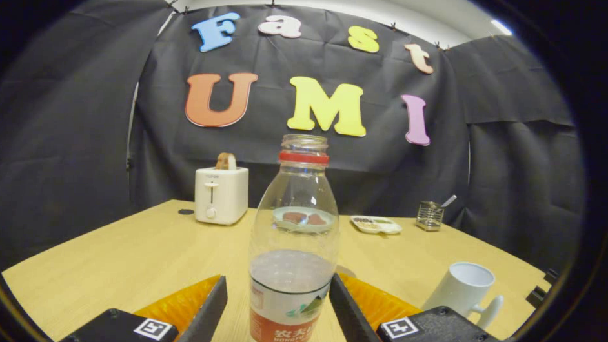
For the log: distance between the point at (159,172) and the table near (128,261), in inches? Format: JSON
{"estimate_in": 24.9}
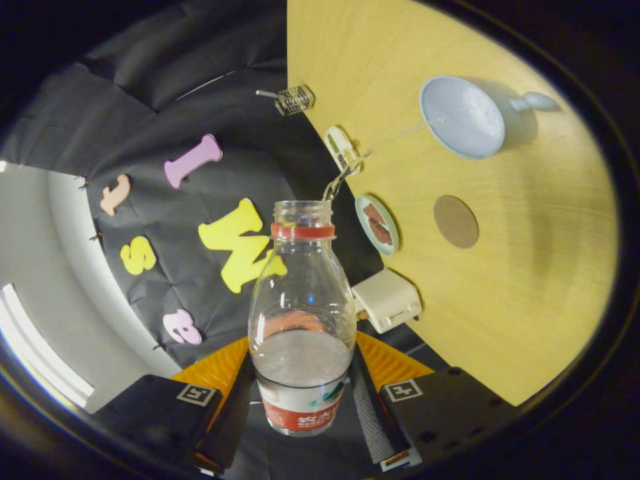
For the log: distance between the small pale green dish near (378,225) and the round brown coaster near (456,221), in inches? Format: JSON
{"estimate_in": 11.0}
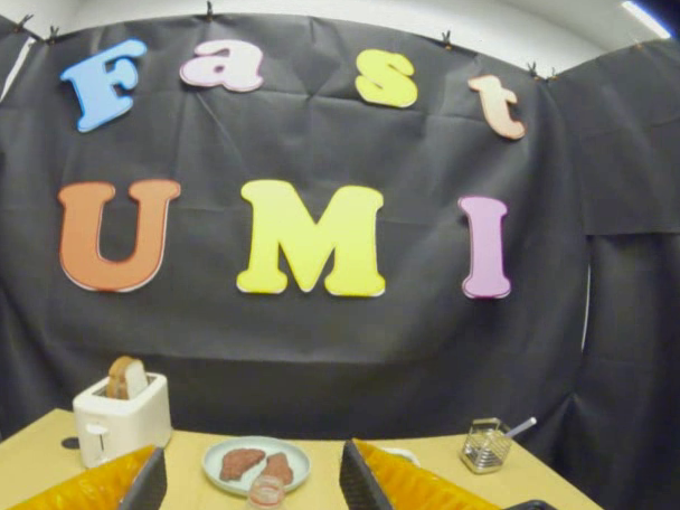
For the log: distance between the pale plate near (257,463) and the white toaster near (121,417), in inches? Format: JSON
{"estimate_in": 10.0}
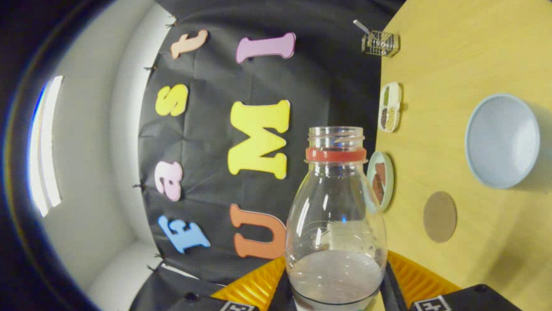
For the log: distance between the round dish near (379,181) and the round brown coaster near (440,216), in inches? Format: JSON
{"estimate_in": 10.2}
